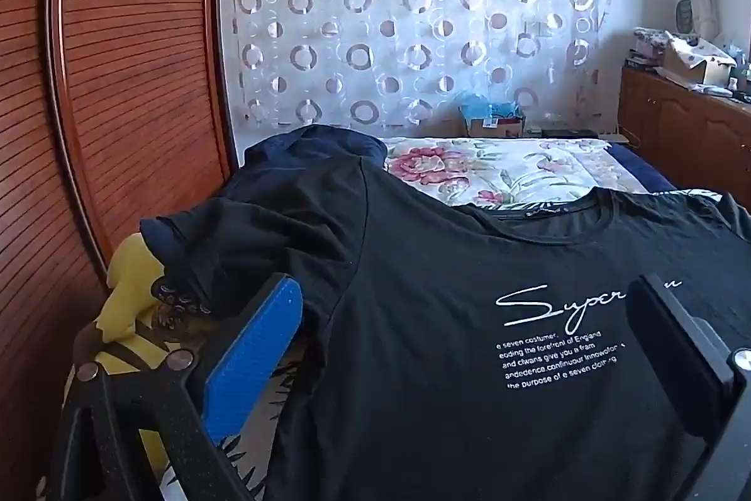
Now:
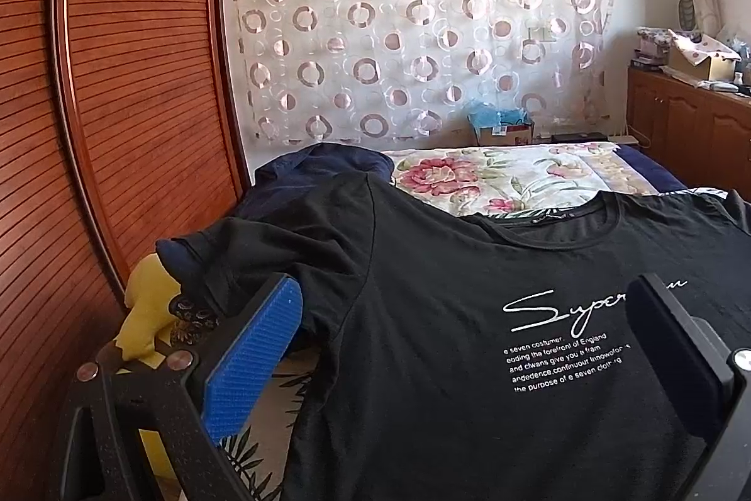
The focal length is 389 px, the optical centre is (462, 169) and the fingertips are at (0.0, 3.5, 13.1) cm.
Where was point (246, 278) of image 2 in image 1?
[232, 263]
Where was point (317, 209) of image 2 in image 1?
[309, 192]
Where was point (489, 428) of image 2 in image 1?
[481, 428]
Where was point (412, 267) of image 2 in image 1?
[404, 256]
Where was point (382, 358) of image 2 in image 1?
[371, 350]
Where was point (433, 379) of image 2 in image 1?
[424, 373]
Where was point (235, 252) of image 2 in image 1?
[222, 235]
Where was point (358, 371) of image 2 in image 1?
[347, 363]
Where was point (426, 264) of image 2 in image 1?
[418, 253]
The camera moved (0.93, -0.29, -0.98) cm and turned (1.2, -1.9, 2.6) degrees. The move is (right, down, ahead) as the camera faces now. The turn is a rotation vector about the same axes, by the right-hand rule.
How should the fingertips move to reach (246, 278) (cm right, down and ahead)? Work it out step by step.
Same point in image 1: (232, 263)
Lens distortion: too large to triangulate
Depth ≈ 23.7 cm
Right of the camera ≈ -15.3 cm
Down from the camera ≈ 7.7 cm
Offset = (right, down, depth) - fingertips = (-15.3, 7.7, 23.7) - (0.0, 3.5, 13.1) = (-15.3, 4.2, 10.6) cm
Between the fingers? no
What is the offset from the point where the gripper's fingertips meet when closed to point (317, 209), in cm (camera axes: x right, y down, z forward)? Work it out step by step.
Same point in image 1: (309, 192)
Lens distortion: small
With the camera's turn undone = (309, 192) rotated by (-1.2, 1.9, -2.6) degrees = (325, 206)
Parallax in x = 325 - 317 = 8 px, too small to triangulate
Depth ≈ 33.2 cm
Right of the camera ≈ -13.0 cm
Down from the camera ≈ 3.5 cm
Offset = (right, down, depth) - fingertips = (-13.0, 3.5, 33.2) - (0.0, 3.5, 13.1) = (-13.0, 0.0, 20.1) cm
Between the fingers? no
